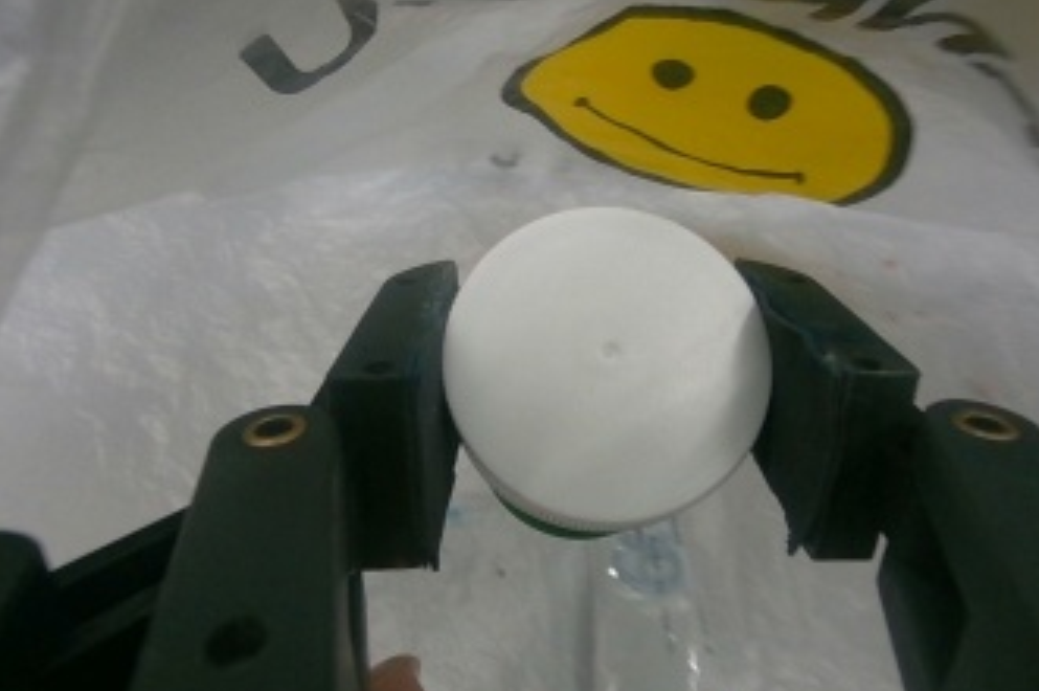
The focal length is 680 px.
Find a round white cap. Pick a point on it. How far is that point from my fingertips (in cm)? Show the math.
Where the fingertips would meet: at (589, 332), depth ≈ 10.8 cm
Round white cap: at (607, 356), depth ≈ 7.6 cm
Forward = object depth − fingertip depth = 7.6 − 10.8 = -3.2 cm
Right of the fingertips ≈ 0.1 cm
Down from the fingertips ≈ 0.4 cm
Total distance = √(forward² + right² + down²) = √((-3.2)² + 0.1² + 0.4²) = 3.2 cm
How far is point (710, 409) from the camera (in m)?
0.07
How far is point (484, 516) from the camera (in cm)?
17.9
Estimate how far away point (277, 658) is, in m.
0.04
